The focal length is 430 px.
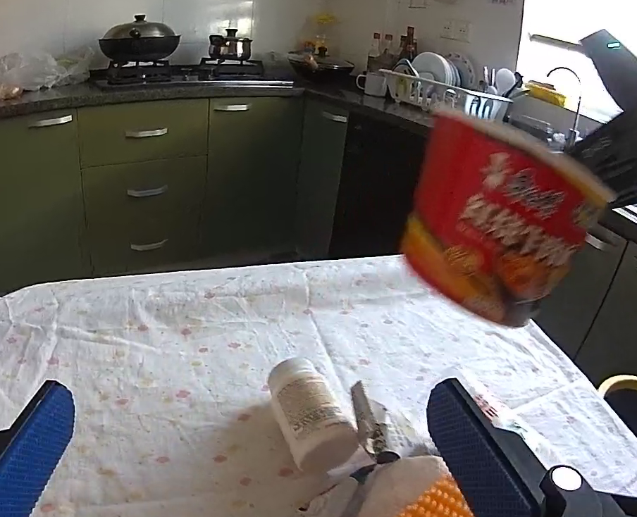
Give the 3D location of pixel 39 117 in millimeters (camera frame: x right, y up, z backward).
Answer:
(-860, 460, -1106)

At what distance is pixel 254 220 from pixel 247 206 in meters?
0.078

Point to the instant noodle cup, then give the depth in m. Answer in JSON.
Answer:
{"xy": [502, 220], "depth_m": 0.211}

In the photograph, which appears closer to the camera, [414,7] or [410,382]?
[410,382]

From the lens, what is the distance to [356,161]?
4.738 feet

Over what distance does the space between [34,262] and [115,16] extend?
1.087 metres

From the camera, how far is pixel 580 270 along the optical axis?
0.851 m

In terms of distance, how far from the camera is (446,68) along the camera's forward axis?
146.6cm

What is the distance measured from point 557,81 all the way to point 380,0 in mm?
911

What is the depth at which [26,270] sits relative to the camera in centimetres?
129.7

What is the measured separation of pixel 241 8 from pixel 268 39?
21.0cm

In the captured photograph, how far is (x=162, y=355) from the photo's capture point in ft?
1.173

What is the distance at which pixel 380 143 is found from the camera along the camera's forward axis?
1.343 meters

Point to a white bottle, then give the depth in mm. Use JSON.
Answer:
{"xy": [312, 410], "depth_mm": 278}

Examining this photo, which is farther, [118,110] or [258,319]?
[118,110]

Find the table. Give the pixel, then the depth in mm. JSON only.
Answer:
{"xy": [136, 339], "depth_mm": 360}

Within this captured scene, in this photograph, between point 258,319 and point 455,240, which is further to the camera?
point 258,319

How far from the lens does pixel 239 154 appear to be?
1571 millimetres

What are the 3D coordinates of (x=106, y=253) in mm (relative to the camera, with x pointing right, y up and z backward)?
(-770, 22, -1446)

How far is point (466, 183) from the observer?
0.724 feet
